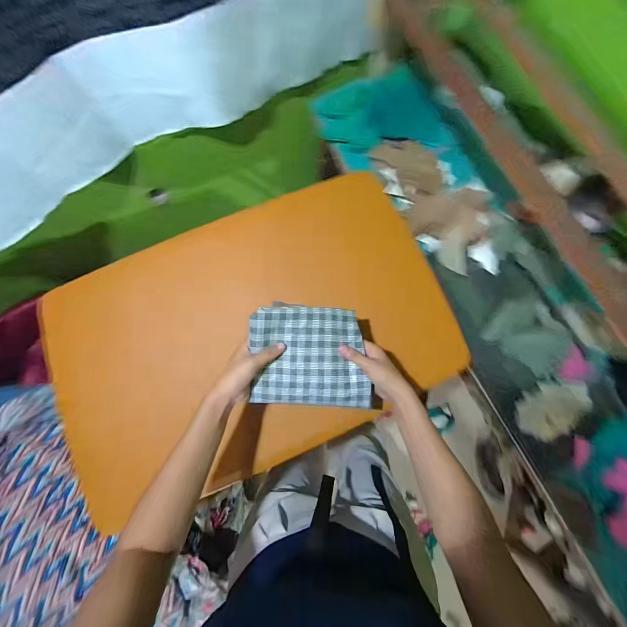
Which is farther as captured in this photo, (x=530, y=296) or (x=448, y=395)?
(x=448, y=395)

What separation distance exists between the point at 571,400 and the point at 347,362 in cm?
55.1

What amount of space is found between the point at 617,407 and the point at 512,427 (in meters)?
0.233

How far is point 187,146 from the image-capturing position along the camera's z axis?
94.6cm

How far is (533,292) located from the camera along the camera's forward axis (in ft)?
2.256

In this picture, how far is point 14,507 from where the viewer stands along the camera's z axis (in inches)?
23.06

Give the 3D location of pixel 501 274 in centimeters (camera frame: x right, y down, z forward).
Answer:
(44.1, -9.2, 70.2)

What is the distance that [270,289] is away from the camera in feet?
2.741

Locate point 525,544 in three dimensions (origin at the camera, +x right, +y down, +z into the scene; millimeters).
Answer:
(819, 891, 1159)

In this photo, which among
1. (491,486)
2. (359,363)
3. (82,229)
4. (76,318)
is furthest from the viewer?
(491,486)

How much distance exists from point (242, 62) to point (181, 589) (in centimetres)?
112.3

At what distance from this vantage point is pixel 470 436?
119.1 centimetres

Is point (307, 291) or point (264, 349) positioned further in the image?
point (307, 291)

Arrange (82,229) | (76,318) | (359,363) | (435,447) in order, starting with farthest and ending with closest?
(82,229), (76,318), (359,363), (435,447)

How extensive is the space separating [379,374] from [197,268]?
0.489m

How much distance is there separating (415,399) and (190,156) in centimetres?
100.8

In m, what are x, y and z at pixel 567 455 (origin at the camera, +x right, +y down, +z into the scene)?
(0.524, 0.293, 0.619)

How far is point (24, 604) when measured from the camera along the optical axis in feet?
1.796

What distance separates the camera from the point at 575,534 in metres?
0.617

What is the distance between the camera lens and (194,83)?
68.5 centimetres

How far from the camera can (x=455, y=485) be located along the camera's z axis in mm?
370

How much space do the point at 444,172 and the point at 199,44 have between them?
62.4 centimetres
